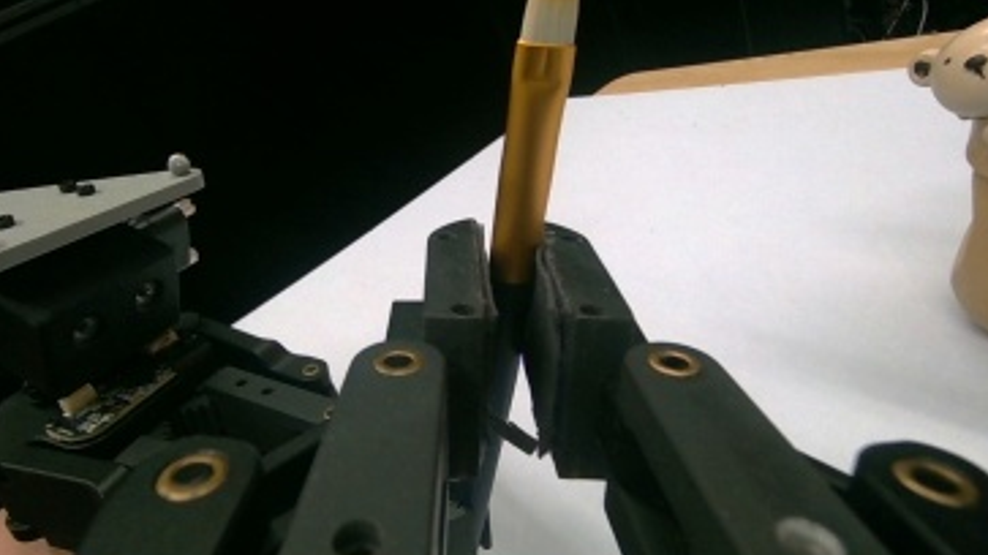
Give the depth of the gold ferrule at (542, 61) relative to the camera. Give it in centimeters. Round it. The gold ferrule at (542, 61) sits about 9 cm away.
